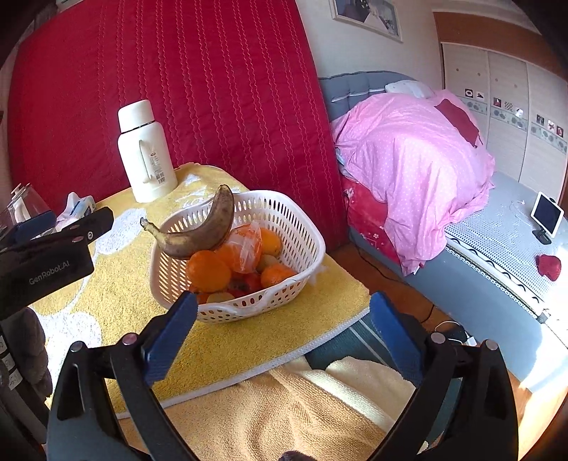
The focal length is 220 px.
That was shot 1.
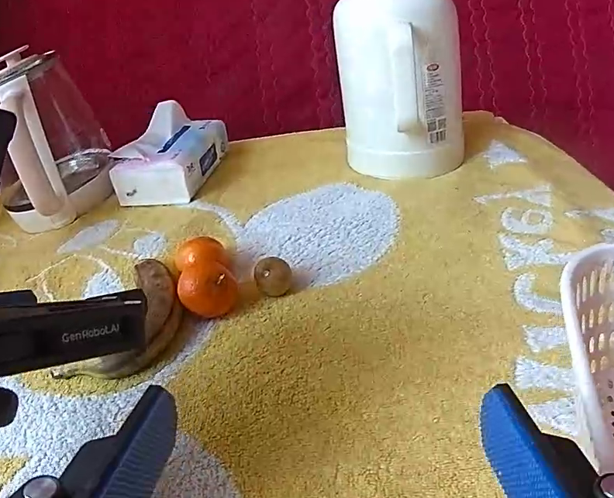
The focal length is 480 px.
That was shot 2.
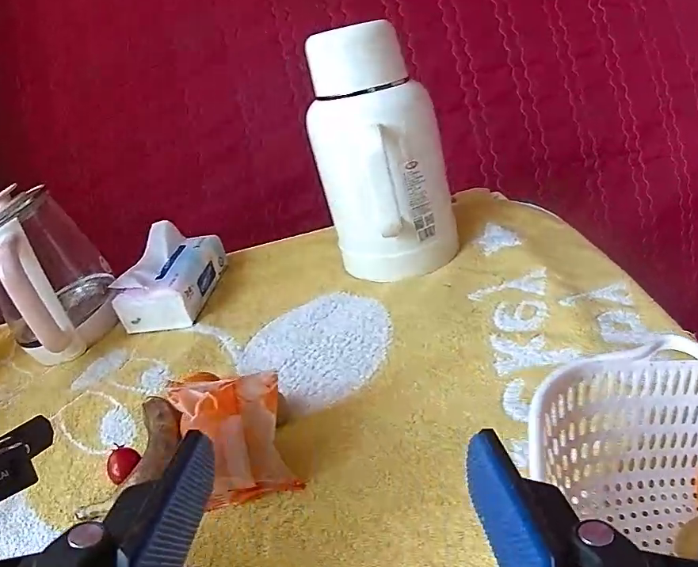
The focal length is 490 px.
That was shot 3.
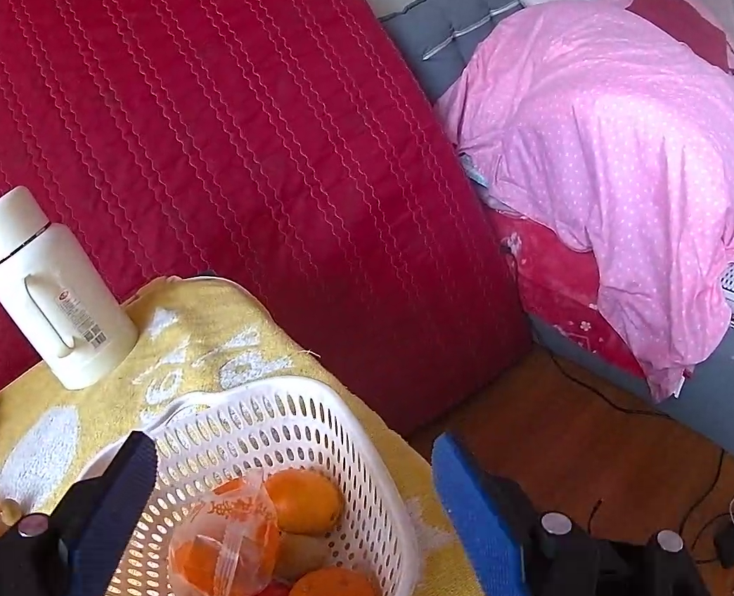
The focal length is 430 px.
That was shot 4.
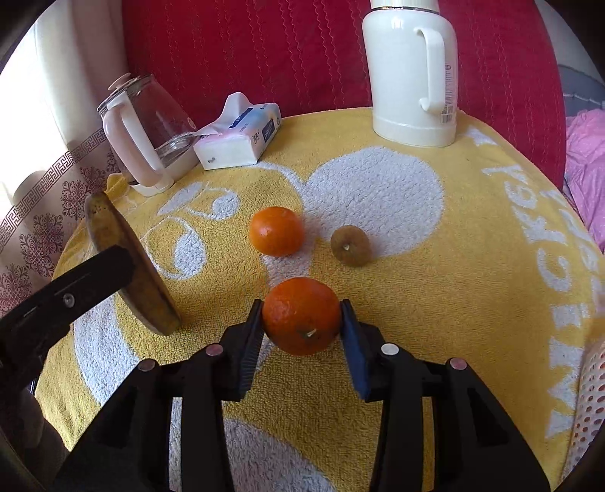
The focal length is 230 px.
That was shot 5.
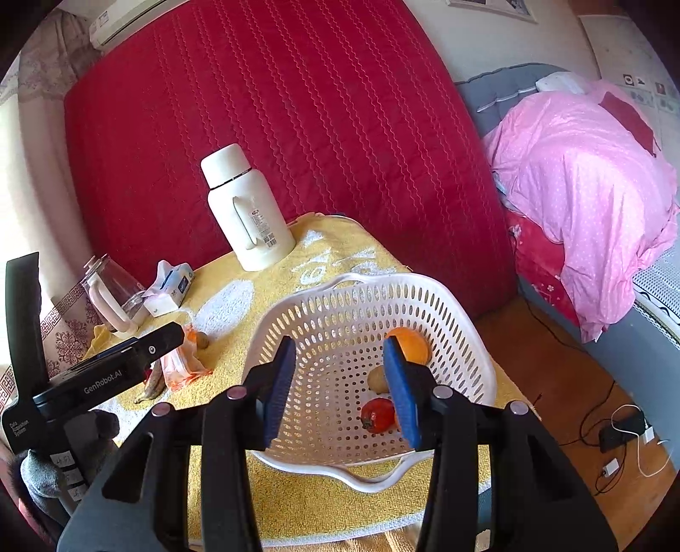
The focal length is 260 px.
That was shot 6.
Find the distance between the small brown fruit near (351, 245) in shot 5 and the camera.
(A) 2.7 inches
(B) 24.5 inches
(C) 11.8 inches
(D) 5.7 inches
(D) 5.7 inches

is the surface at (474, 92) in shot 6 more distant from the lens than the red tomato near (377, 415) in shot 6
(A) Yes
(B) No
(A) Yes

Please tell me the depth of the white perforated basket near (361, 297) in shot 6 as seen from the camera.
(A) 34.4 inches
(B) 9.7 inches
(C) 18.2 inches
(B) 9.7 inches

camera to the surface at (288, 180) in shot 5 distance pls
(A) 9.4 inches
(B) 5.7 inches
(A) 9.4 inches

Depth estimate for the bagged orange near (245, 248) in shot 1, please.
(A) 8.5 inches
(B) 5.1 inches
(A) 8.5 inches

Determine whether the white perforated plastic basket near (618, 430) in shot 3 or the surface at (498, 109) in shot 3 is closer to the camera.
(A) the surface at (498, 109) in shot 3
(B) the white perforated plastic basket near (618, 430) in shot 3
(B) the white perforated plastic basket near (618, 430) in shot 3

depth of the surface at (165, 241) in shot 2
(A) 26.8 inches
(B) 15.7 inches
(B) 15.7 inches

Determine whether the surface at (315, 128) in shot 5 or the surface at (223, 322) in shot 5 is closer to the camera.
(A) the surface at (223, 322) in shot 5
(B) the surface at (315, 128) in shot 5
(A) the surface at (223, 322) in shot 5

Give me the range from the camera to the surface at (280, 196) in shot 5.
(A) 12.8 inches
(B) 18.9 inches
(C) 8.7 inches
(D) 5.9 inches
(C) 8.7 inches

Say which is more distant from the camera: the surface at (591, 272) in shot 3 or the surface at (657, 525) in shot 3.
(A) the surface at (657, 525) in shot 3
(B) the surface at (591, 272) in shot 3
(B) the surface at (591, 272) in shot 3

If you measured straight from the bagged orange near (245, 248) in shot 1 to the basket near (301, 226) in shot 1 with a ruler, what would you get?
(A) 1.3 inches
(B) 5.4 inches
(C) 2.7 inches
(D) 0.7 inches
(C) 2.7 inches

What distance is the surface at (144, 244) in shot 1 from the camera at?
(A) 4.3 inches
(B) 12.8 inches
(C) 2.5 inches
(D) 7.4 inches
(B) 12.8 inches

